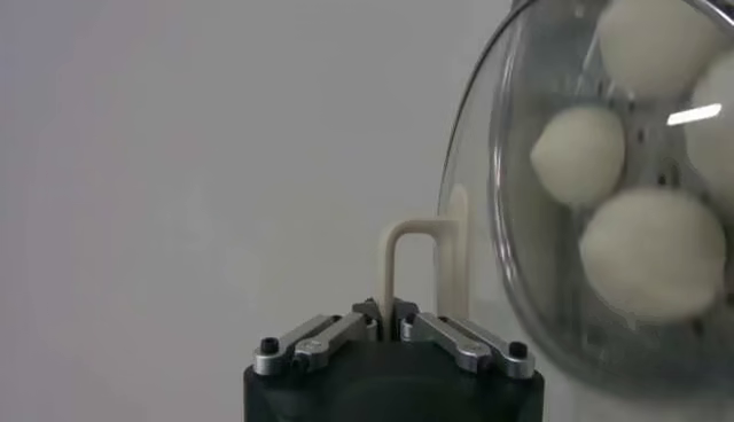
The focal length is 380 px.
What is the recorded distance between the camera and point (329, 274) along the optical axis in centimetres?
52.5

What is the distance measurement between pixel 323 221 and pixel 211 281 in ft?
0.59

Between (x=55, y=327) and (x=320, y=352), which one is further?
(x=55, y=327)

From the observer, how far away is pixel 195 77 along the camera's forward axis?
0.51m

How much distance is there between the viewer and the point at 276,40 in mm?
509

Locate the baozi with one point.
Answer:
(653, 255)

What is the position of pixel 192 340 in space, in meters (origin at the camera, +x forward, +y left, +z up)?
(0.529, 0.249, -0.180)

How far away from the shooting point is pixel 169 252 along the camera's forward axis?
1.727ft

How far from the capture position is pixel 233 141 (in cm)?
52.0

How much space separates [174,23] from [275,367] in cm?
51.9

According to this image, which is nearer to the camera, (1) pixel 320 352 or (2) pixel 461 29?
(1) pixel 320 352

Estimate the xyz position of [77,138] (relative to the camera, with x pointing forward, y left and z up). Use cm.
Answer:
(50.6, 39.5, 10.1)

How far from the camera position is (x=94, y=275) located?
1.726ft

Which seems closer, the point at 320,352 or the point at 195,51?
the point at 320,352

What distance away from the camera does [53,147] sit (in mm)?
507

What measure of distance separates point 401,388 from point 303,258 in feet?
1.32

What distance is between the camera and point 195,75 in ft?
1.68

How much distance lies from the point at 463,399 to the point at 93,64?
0.60m
